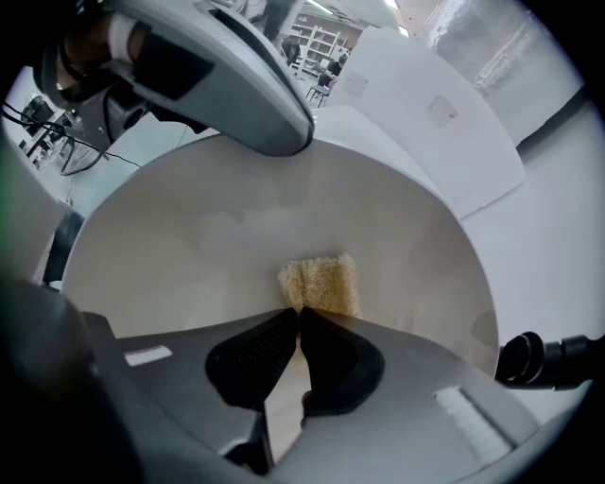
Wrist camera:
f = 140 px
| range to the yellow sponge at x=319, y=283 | 11.3cm |
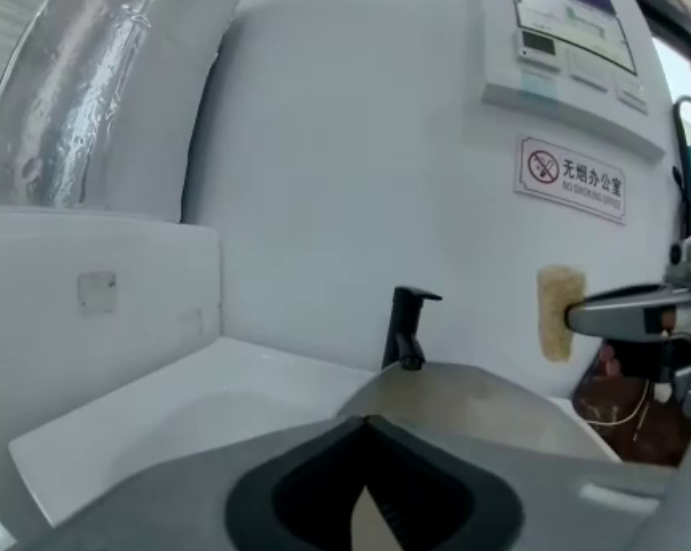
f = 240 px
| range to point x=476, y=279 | 38.3cm |
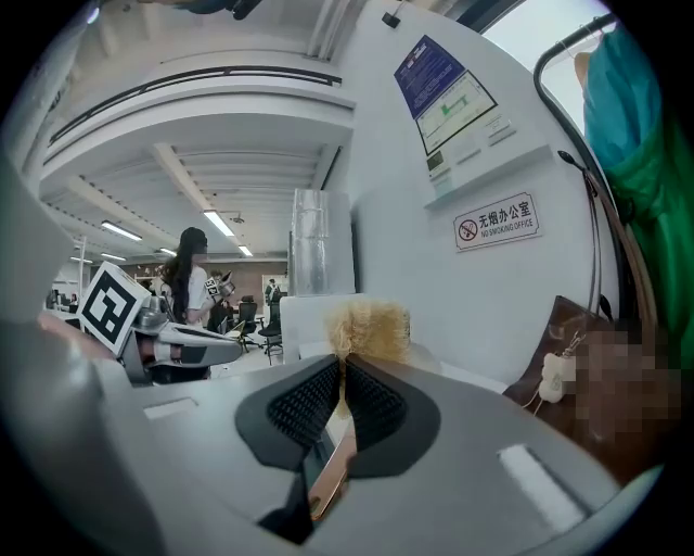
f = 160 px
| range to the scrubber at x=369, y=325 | 10.9cm |
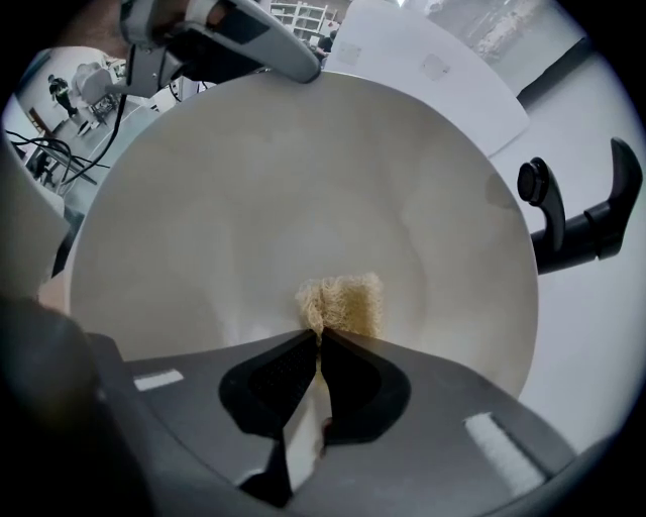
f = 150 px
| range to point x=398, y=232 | 11.8cm |
